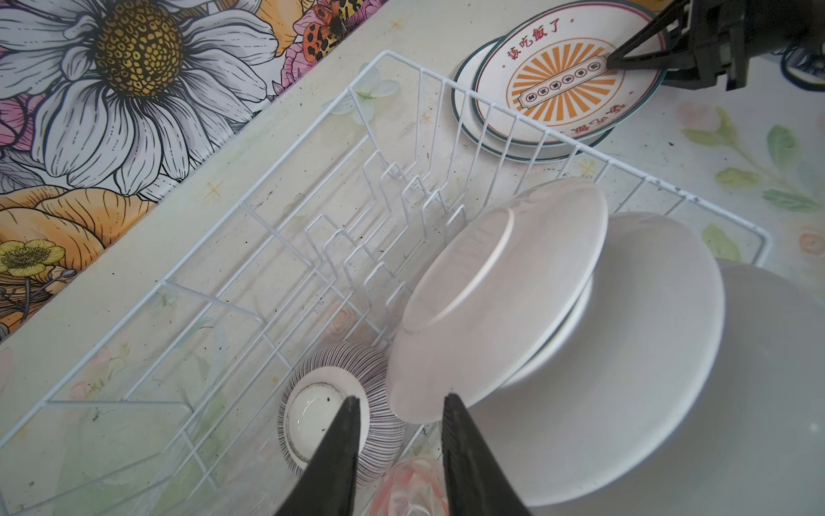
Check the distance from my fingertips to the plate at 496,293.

Roughly 8.1 centimeters.

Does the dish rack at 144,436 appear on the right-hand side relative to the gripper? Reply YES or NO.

NO

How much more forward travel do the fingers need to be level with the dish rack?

About 13.4 centimeters, forward only.

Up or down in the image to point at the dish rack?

Down, in the camera frame.

